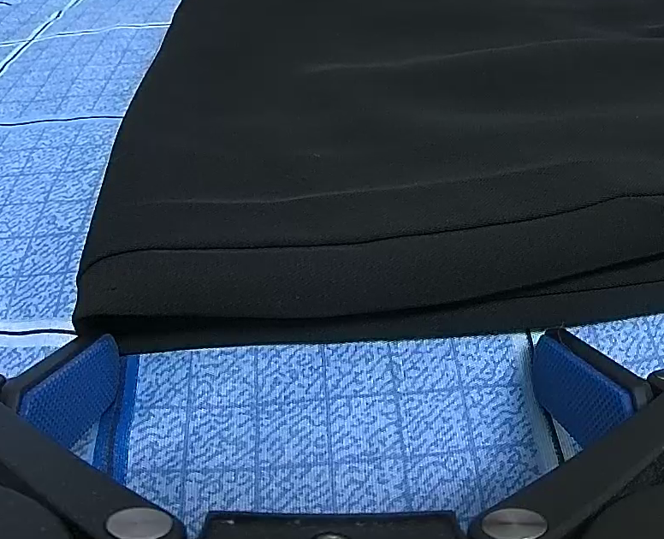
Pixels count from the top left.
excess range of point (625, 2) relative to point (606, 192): 10.3 cm
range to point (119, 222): 17.9 cm
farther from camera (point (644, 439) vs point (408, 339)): Point (408, 339)
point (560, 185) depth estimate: 18.3 cm
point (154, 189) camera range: 19.0 cm
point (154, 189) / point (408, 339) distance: 8.9 cm
